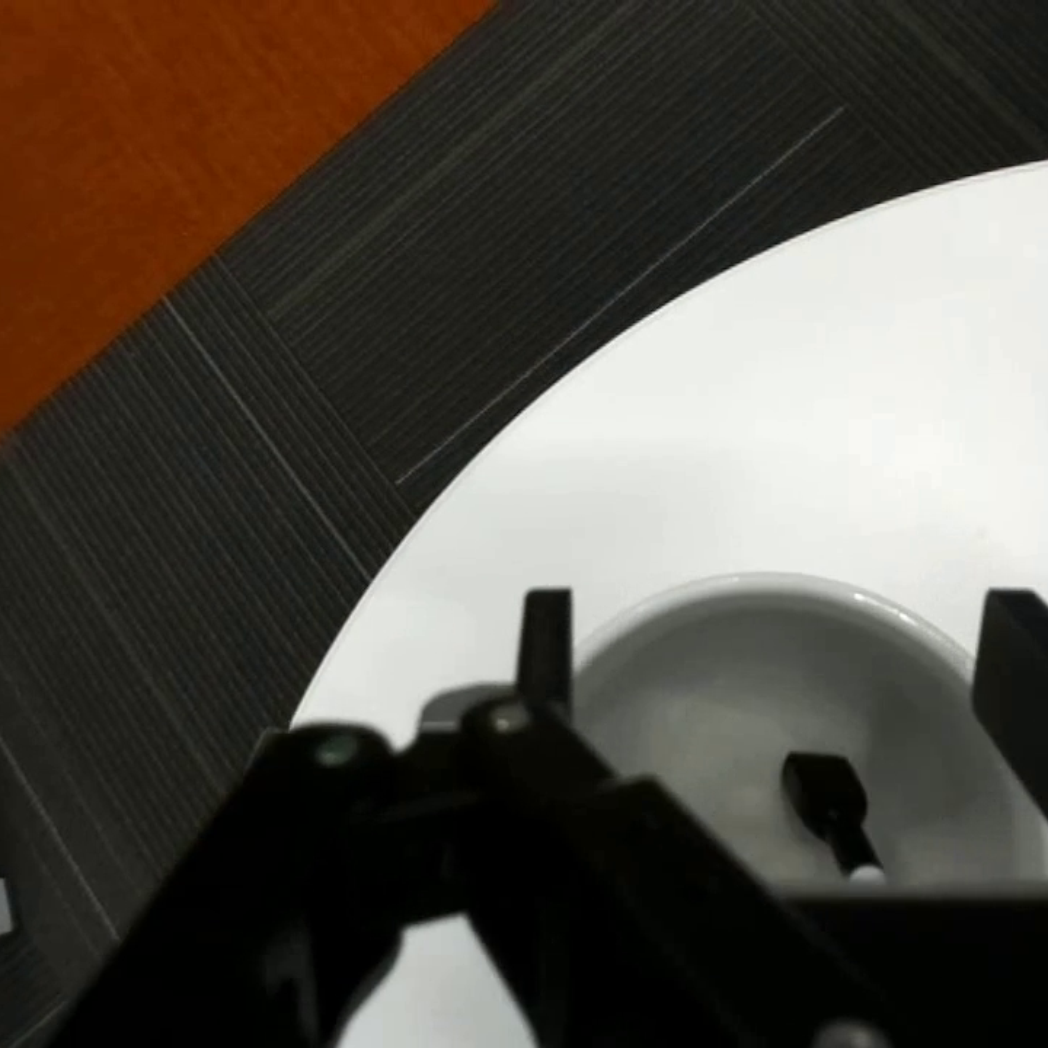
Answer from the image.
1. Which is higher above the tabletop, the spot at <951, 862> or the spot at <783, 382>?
the spot at <951, 862>
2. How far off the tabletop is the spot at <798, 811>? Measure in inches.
0.6 inches
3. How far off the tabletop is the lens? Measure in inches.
12.6 inches
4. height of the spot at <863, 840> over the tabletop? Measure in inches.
0.9 inches
